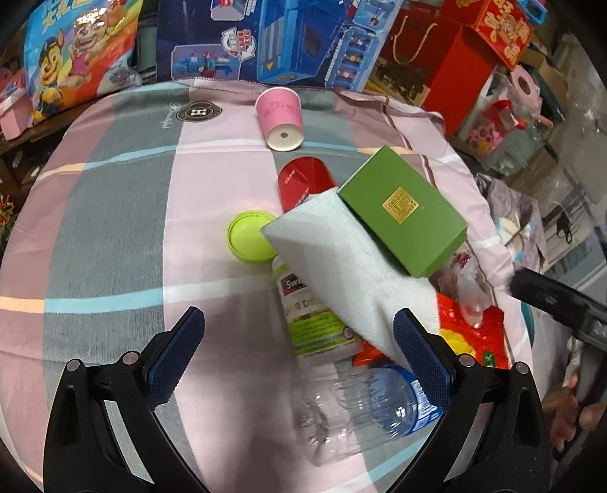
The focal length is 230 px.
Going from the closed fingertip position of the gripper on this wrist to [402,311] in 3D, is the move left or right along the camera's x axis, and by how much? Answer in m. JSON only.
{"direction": "right", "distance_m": 0.051}

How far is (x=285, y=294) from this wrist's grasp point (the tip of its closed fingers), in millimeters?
37

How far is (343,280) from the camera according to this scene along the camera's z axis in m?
0.144

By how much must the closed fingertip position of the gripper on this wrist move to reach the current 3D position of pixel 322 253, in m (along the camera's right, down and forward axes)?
(0.017, -0.030, 0.016)

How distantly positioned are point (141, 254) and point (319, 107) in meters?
0.395

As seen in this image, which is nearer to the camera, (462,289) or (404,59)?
(462,289)

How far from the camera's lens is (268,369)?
0.535 feet

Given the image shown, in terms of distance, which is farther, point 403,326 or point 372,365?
point 372,365

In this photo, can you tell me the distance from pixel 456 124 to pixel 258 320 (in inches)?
31.65

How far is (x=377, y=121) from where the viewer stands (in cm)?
41.9

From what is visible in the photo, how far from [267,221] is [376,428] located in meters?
0.226

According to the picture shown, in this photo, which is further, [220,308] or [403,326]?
[220,308]

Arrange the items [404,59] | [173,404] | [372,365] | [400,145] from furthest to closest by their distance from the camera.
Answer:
[404,59] > [400,145] > [372,365] > [173,404]

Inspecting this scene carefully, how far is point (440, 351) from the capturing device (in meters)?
0.068

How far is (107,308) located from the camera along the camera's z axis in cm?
15.1

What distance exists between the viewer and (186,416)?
12.6 centimetres

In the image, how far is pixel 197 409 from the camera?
132 millimetres

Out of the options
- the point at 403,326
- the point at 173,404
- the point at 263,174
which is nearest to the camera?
the point at 403,326

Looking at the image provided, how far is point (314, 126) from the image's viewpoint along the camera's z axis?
36.2 centimetres

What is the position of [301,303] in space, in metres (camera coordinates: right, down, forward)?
(0.003, 0.039, 0.157)

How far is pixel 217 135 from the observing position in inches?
11.81

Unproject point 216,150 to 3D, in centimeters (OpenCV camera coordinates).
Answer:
(-10.7, -12.8, 28.1)

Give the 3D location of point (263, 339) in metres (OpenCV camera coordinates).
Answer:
(-0.026, 0.075, 0.175)

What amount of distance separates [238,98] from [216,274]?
32.6 centimetres

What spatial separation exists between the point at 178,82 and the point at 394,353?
465mm

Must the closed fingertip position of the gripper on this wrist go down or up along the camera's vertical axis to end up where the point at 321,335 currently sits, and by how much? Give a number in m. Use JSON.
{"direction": "down", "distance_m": 0.024}

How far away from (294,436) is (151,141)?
0.392 metres
